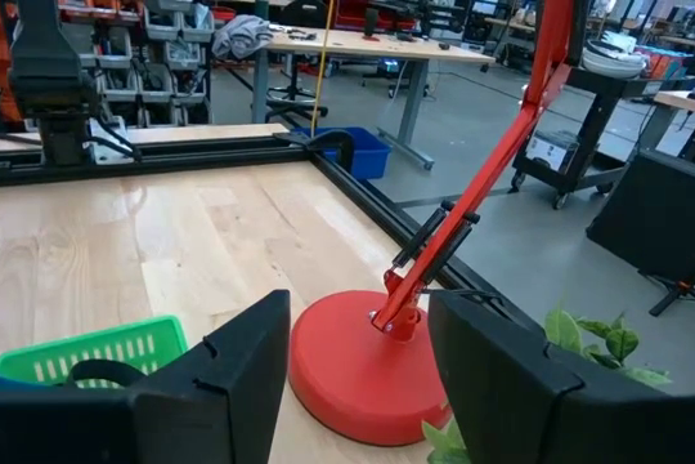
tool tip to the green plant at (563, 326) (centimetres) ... 14.1
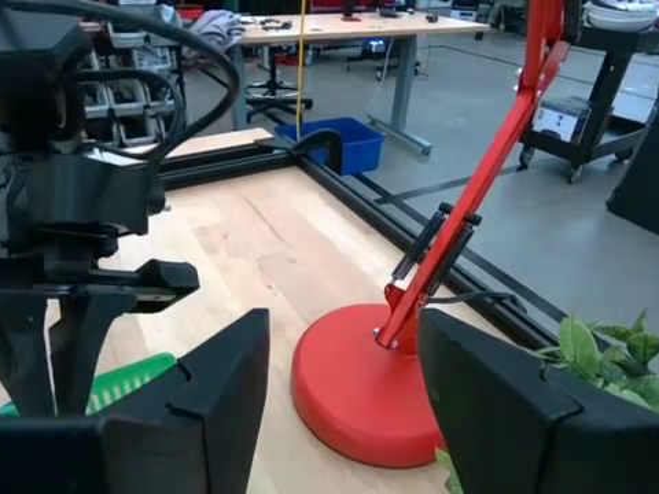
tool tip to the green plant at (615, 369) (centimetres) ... 15.2
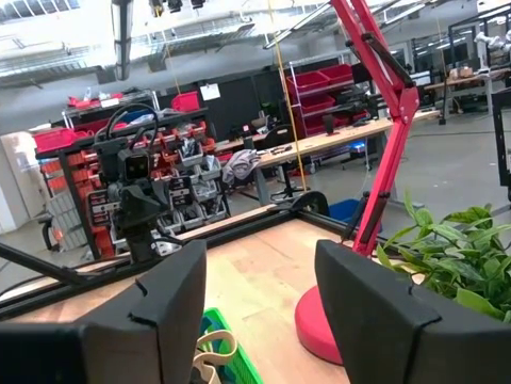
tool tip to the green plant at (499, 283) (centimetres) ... 18.9
